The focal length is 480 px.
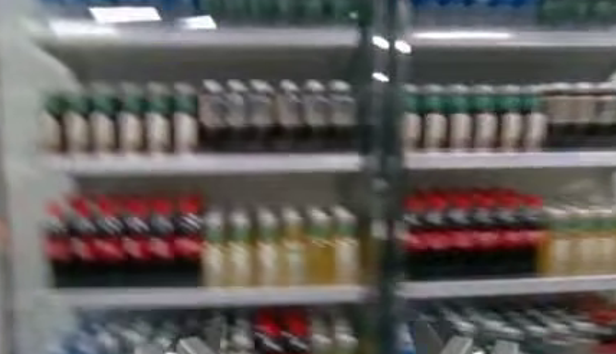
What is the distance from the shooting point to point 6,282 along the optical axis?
113.7cm

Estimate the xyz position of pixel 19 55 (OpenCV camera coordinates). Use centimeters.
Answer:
(-74.1, -31.1, 120.7)

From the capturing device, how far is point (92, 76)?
1596mm

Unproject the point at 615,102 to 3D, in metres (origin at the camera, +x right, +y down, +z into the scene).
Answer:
(0.888, -0.212, 1.420)

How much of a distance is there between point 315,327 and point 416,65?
86.9 cm

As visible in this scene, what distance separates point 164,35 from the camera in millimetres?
1262

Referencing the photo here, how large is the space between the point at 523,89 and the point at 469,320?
698mm

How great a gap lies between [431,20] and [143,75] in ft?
3.048

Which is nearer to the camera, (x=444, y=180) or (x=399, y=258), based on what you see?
(x=399, y=258)

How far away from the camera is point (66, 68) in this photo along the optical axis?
1.502 m

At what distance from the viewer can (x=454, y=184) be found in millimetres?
1655

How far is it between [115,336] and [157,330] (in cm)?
12.9

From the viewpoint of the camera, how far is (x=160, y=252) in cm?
125.5

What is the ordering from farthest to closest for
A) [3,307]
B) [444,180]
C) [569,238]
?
[444,180] → [569,238] → [3,307]

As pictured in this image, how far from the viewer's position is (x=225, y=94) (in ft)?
4.274

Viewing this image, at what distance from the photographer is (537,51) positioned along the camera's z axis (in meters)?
1.459

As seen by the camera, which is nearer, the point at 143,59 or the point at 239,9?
the point at 239,9

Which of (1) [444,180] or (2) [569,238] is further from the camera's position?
(1) [444,180]

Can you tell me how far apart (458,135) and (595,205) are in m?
0.518

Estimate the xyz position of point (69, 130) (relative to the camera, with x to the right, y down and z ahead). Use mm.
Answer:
(-642, -125, 1262)

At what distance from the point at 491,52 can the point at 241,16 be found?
0.745 meters

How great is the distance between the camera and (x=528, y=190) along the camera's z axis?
1.717 m

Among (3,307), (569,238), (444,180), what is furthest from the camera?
(444,180)
